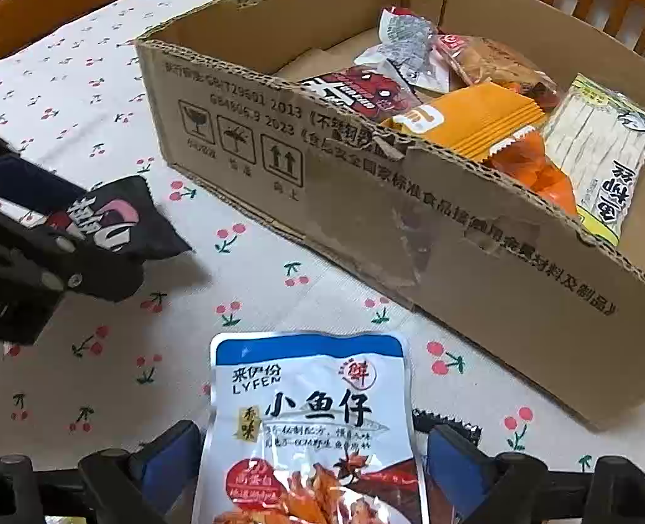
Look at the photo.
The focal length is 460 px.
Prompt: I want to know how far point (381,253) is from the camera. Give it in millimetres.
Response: About 177mm.

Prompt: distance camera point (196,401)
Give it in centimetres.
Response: About 16.3cm.

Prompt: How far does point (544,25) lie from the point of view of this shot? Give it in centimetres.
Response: About 28.4cm.

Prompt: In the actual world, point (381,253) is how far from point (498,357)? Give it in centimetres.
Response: About 6.6cm.

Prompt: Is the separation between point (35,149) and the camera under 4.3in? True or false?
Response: False.

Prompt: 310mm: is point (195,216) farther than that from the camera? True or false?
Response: False.

